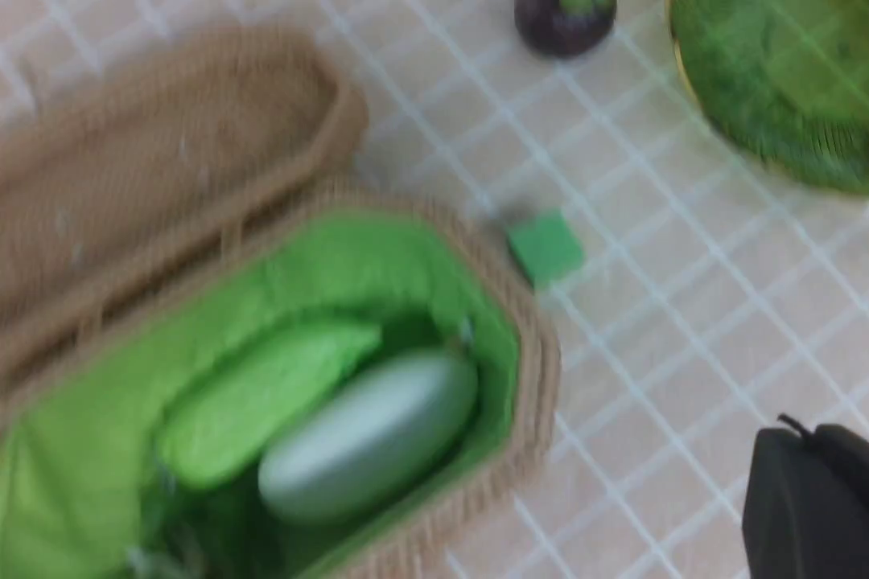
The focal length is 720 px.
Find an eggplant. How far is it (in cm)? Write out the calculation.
Position in the image: (562, 25)
Edge pixels: (517, 29), (611, 29)
Span in pixels = 611 - 517 = 94 px
Real span ≈ 6.0 cm
Distance from the camera = focal length · real span / span in pixels = 720 · 6.0 / 94 = 46.0 cm
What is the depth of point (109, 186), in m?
0.437
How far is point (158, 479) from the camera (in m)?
0.374
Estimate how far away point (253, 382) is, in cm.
37.8
